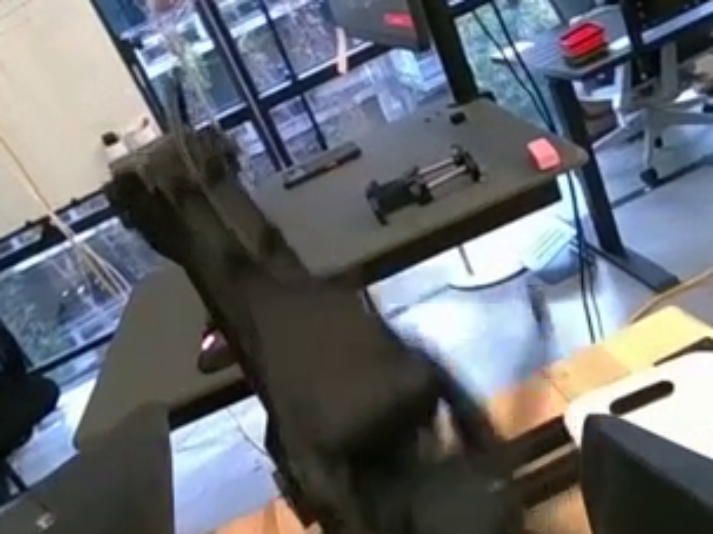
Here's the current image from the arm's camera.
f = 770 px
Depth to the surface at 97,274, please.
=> 3.30 m
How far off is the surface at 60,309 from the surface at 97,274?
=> 0.24 m
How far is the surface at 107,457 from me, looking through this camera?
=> 0.09 m
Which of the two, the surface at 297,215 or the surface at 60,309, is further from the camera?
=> the surface at 60,309
